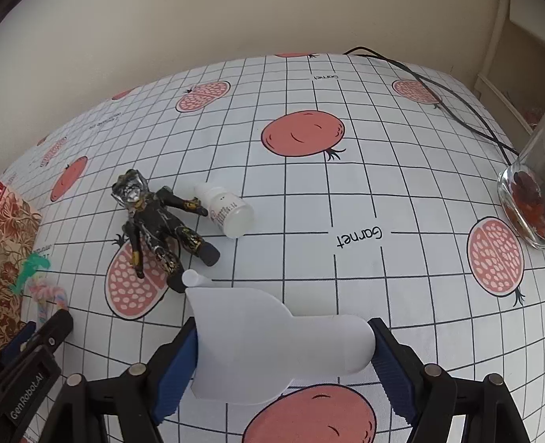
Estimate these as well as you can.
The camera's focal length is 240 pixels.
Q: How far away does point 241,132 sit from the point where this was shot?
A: 20.4 cm from the camera.
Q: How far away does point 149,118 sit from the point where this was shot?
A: 25.2 cm from the camera.
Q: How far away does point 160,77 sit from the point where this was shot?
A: 37.8 cm from the camera.
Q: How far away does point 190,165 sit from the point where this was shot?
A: 19.1 cm from the camera.
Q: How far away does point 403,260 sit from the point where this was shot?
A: 12.9 cm from the camera.
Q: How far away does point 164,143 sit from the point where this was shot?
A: 21.6 cm from the camera.
